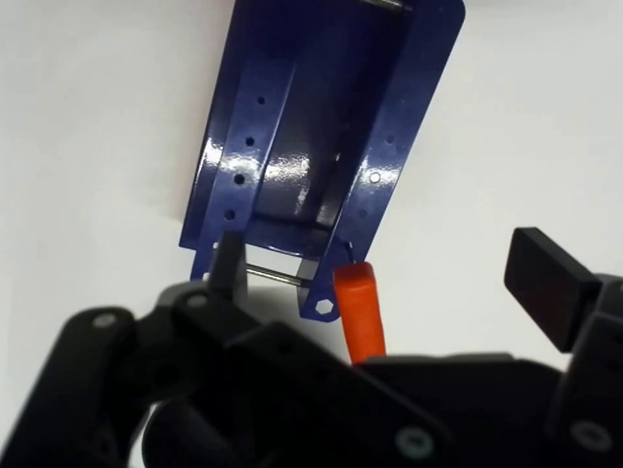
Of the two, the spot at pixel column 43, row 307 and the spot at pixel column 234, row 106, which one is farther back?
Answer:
the spot at pixel column 43, row 307
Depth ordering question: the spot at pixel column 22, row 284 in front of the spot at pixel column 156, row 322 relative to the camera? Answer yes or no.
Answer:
no
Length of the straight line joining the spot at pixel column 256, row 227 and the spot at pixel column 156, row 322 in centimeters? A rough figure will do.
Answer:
21 cm
